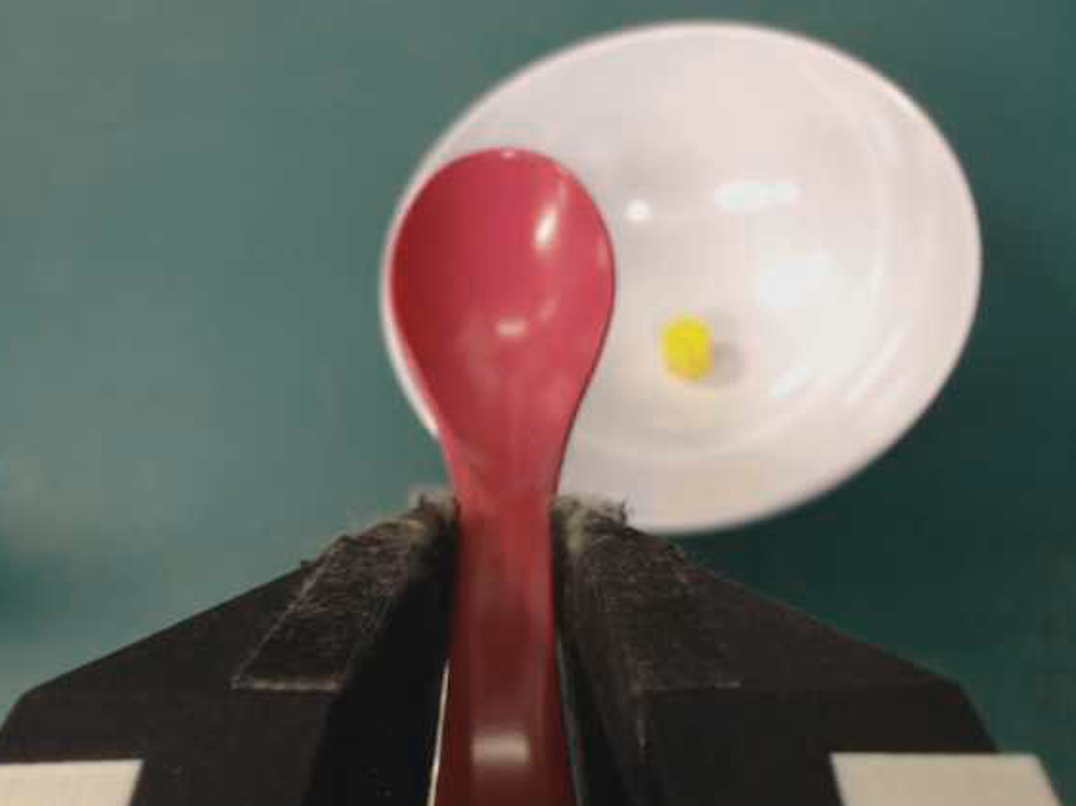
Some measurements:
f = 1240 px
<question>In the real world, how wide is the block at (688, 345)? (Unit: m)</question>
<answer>0.015 metres</answer>
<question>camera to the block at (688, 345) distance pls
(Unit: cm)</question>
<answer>35.1 centimetres</answer>
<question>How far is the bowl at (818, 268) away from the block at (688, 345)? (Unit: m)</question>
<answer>0.047 metres</answer>
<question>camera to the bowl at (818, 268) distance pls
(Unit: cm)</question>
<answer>36.2 centimetres</answer>
